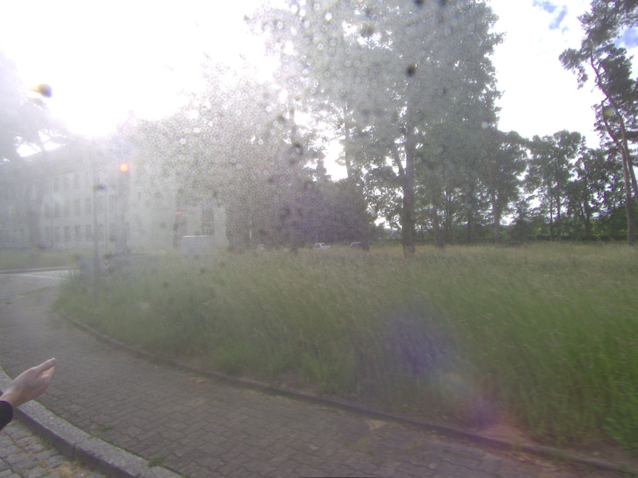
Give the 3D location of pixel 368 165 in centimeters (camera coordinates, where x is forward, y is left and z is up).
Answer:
(1999, -255, 363)

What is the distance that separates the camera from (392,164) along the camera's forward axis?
19079 mm

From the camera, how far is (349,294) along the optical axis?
4521mm

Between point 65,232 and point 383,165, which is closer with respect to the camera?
point 383,165

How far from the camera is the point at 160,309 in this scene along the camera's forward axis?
5.95 meters

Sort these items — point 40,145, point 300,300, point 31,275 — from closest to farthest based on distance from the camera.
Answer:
point 300,300 → point 31,275 → point 40,145

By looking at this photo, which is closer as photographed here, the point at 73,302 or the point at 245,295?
the point at 245,295

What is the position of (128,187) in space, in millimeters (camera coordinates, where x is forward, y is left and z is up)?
(10541, 4942, 1297)

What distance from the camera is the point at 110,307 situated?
6.99 meters

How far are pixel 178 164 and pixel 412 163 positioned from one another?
1505 centimetres

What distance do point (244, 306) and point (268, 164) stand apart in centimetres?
2417

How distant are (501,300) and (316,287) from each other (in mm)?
2335

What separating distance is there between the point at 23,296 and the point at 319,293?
35.9 feet

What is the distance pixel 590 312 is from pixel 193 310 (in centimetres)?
445

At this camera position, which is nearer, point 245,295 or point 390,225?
point 245,295

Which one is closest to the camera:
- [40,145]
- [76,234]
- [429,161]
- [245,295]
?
[245,295]

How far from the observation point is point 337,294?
430 cm

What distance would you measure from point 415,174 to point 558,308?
17.8 m

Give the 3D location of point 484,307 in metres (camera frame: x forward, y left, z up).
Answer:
(3.72, -1.61, -0.64)

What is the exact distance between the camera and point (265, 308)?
5.28 metres

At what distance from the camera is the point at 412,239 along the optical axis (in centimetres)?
1876

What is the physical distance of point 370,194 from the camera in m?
19.6

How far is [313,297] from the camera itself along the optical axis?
15.3ft
